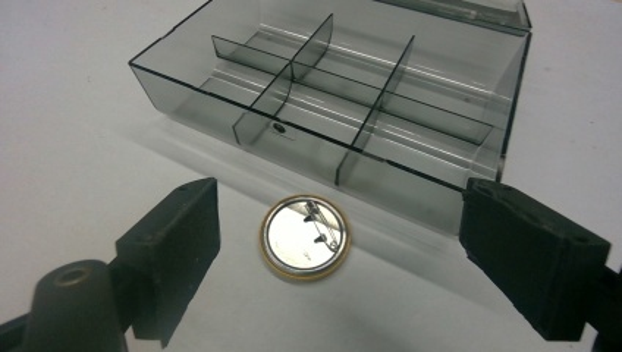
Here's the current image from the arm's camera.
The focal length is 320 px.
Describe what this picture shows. A robot gripper's two dark jaws are on either side of a round pin badge lying face down on a pale surface, with a clear divided plastic box behind it.
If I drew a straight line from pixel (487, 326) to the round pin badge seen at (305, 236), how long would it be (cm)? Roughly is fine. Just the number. 9
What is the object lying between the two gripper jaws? A round pin badge, face down
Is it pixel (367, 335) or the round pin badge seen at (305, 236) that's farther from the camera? round pin badge seen at (305, 236)
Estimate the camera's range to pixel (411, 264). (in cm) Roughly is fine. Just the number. 15
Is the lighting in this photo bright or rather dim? Rather dim
